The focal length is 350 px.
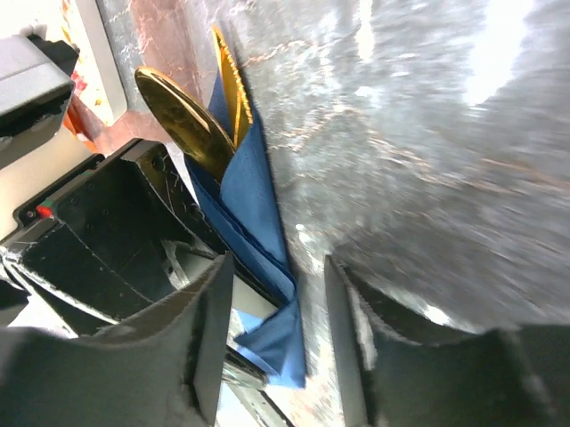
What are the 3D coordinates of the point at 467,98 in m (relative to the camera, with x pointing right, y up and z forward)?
(0.041, 0.026, 0.078)

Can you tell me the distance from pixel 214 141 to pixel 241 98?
1.22 inches

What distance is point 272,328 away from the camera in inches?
7.63

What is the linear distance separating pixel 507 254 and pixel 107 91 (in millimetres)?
266

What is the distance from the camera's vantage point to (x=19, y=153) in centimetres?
14.7

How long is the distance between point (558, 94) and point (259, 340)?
0.170 m

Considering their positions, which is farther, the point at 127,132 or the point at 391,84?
the point at 127,132

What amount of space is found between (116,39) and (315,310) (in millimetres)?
216

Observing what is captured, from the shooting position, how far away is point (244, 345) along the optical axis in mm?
186

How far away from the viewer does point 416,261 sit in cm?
11.3

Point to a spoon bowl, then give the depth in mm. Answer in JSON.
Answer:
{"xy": [177, 111], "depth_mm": 162}

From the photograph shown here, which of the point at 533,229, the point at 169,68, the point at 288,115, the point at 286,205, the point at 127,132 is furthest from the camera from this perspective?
the point at 127,132

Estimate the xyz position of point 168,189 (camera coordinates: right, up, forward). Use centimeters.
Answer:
(-5.7, 1.2, 17.4)

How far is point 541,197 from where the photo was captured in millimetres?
75

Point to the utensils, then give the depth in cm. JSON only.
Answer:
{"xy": [191, 130], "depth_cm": 16.7}

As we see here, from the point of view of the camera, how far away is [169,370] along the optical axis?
6.6cm

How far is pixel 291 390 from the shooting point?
28.9 centimetres

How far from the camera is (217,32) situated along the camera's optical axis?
0.137 meters

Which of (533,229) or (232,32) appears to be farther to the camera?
(232,32)
